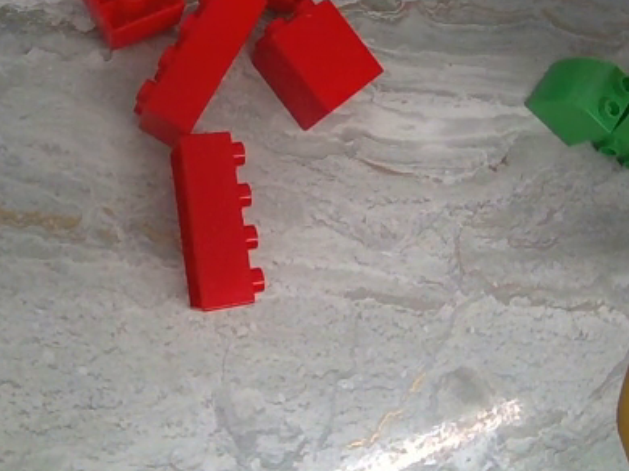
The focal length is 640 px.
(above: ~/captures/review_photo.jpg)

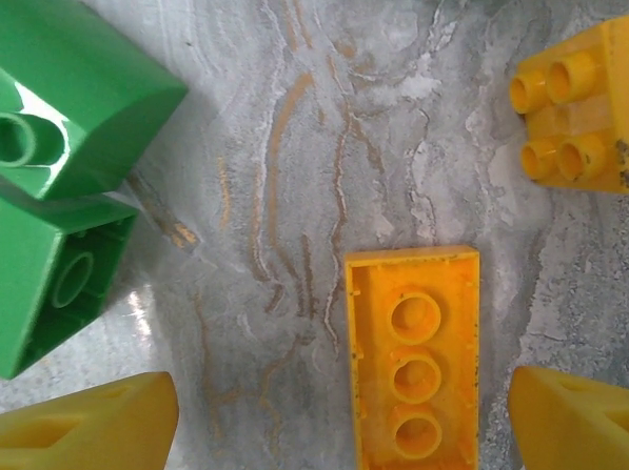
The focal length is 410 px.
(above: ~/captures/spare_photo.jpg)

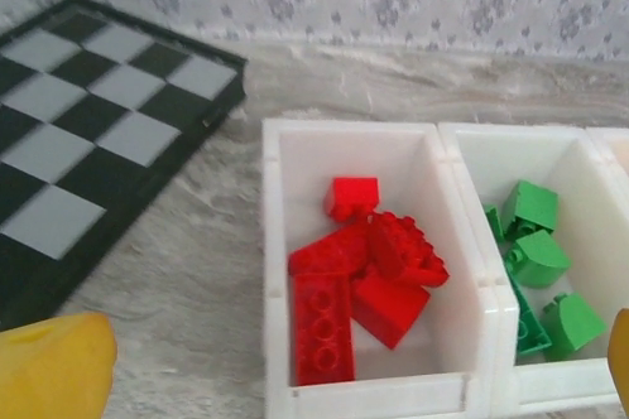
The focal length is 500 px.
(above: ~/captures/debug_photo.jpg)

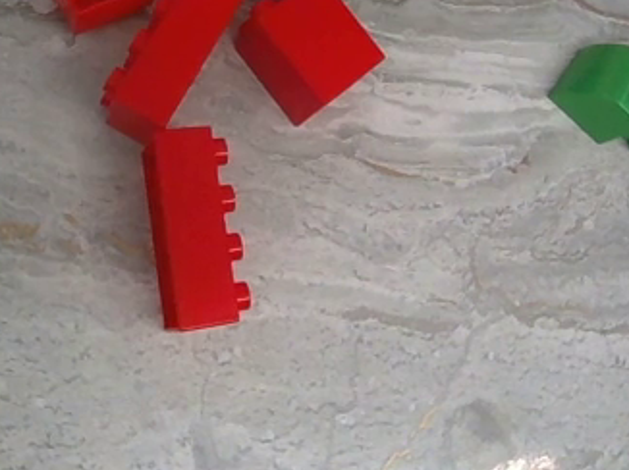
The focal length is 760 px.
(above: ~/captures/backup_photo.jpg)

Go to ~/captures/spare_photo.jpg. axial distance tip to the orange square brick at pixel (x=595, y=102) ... 0.011 meters
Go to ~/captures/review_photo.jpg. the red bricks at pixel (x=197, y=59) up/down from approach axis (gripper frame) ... up 0.003 meters
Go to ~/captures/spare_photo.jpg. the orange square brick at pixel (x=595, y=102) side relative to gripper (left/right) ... right
